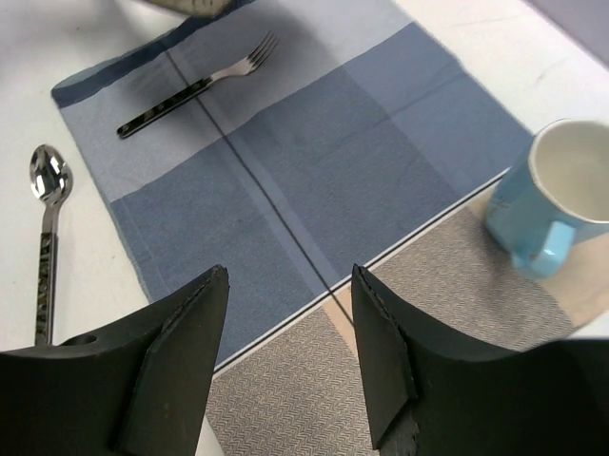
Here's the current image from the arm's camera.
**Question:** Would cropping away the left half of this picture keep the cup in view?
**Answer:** yes

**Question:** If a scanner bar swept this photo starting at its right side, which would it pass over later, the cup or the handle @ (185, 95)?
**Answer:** the handle

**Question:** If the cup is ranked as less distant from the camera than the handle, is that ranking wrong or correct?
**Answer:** correct

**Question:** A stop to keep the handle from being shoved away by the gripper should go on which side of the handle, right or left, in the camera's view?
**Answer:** left

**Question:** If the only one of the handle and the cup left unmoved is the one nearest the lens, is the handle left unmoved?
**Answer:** no

